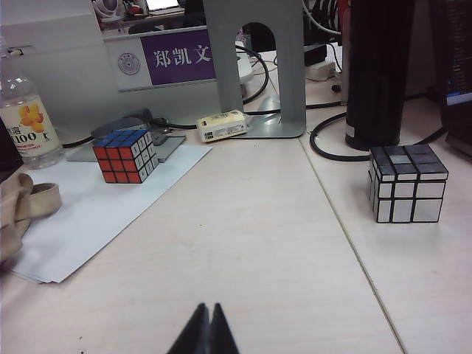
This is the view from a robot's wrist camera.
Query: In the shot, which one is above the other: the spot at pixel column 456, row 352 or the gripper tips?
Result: In the shot, the gripper tips are above the spot at pixel column 456, row 352.
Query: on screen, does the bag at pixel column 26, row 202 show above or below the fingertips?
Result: The bag at pixel column 26, row 202 appears above the fingertips in the image.
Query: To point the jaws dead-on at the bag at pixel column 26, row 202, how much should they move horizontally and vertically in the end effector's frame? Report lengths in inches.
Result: It's 10.0 inches to the left and 6.2 inches down in the gripper's frame.
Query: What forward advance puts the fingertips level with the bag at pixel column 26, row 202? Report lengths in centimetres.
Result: 26.3 centimetres in the pointing direction.
